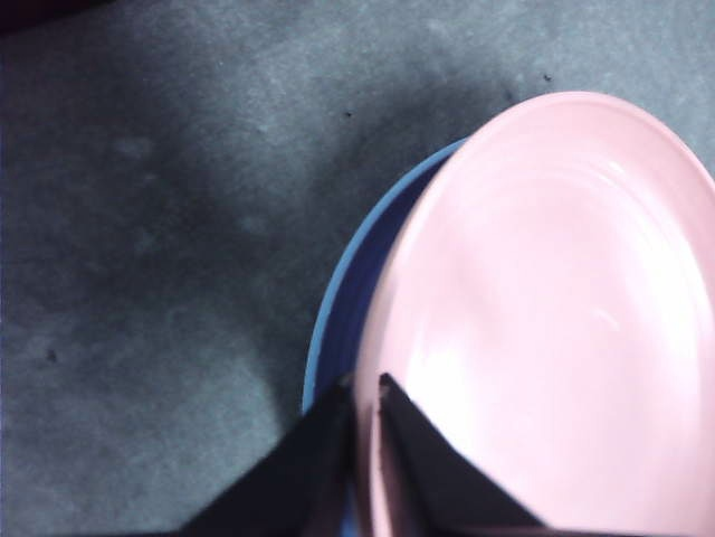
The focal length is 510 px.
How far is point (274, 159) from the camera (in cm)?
18.2
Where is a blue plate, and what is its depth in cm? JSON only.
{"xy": [348, 302], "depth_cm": 16.5}
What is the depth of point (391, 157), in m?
0.20
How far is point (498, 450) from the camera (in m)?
0.15
